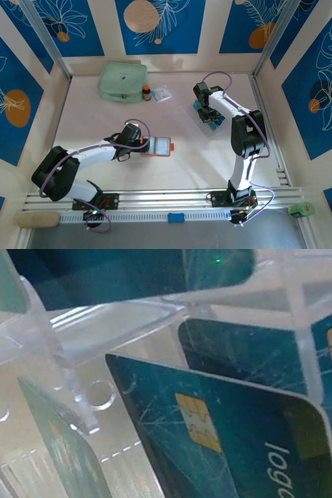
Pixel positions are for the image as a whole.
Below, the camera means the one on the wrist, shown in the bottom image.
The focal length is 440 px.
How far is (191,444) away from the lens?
0.086 meters

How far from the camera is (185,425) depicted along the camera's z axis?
0.084 metres

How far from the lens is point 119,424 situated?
14.9 cm

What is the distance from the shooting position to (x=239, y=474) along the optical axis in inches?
3.05

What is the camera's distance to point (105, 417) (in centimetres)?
14.6

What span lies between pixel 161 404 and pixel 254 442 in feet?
0.077

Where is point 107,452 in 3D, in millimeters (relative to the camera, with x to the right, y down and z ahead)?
(-20, 27, 150)

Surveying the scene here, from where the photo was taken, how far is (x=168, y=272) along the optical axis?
0.061 m

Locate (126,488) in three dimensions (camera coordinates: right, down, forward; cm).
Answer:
(-1.5, 4.2, 15.7)

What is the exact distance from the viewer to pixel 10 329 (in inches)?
5.12

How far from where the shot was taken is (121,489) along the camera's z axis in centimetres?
15.7

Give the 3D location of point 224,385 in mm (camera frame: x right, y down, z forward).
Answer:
(9, 2, 68)

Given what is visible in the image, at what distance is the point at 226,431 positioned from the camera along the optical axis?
0.074 m
